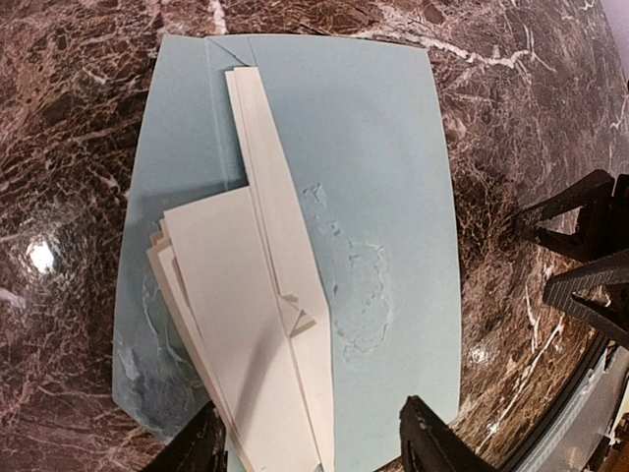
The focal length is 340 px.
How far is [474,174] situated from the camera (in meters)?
0.17

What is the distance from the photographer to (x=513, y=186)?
7.30 inches

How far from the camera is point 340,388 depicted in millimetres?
142

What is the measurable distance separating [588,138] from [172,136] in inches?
14.18

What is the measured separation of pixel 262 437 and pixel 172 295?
66 millimetres

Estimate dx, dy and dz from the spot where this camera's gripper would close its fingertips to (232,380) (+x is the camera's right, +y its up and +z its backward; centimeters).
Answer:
(-2.7, 0.7, -1.1)

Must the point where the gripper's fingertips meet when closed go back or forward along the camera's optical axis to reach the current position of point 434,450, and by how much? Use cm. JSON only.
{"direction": "back", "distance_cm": 2.8}

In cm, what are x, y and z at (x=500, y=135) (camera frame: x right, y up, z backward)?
(11.9, 6.3, -17.7)

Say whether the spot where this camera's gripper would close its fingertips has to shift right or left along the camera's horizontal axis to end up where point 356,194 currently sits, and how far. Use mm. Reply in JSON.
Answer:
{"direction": "right", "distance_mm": 18}

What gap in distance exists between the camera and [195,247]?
9.7cm

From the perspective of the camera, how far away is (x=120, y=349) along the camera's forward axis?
0.11 meters

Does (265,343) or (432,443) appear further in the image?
(265,343)

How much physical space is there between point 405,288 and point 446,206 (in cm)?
4.7

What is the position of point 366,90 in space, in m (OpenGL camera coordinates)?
(0.026, 0.063, -0.135)

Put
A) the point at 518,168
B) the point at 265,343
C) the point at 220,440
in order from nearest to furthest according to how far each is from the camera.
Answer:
1. the point at 220,440
2. the point at 265,343
3. the point at 518,168

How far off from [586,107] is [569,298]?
248 millimetres

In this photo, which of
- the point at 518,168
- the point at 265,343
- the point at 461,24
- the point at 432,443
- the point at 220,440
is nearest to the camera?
the point at 432,443

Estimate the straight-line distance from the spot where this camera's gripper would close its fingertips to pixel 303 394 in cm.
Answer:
3.2

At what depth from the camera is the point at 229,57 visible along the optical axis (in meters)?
0.11

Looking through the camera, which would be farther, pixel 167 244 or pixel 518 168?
pixel 518 168

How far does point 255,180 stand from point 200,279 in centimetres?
3.9

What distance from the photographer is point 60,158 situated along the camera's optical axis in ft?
0.30

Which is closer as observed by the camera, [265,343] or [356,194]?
[265,343]

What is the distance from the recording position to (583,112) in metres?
0.24

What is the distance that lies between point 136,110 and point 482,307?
0.664 ft

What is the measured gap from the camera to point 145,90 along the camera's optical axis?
0.10 meters

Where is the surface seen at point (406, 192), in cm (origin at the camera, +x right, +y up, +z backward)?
(4.6, 2.1, -14.8)
